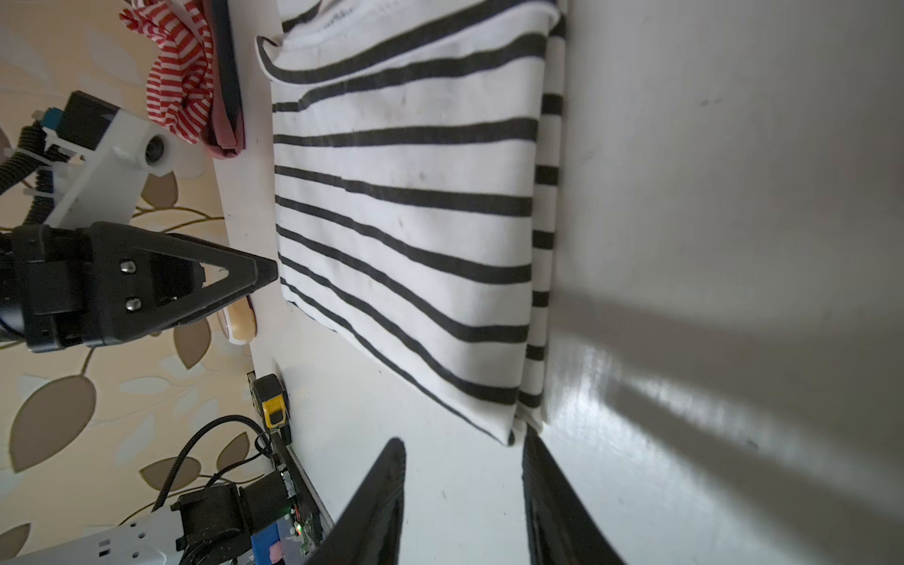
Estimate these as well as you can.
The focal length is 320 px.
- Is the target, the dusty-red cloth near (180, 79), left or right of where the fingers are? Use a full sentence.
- To reach the dusty-red cloth near (180, 79), the hand has to go left.
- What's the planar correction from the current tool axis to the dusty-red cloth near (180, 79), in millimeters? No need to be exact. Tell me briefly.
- Move the gripper 285 mm left and 113 mm up.
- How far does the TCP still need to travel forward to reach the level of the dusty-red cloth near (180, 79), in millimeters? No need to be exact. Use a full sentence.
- Along the gripper's pointing direction, the dusty-red cloth near (180, 79) lies ahead of the fingertips by 308 mm.
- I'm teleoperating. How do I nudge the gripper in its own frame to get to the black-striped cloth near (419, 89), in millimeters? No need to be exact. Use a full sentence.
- Relative to the jaws and in their own frame, the black-striped cloth near (419, 89) is 13 mm left, 93 mm up and 54 mm forward.
